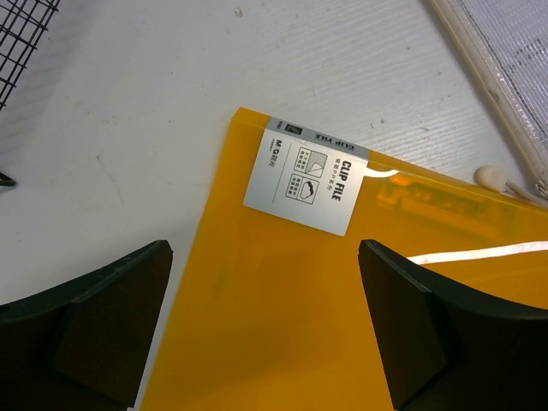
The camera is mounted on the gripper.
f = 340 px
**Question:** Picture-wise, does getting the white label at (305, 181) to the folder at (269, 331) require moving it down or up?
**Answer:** down

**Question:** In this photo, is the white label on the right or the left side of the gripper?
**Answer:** right

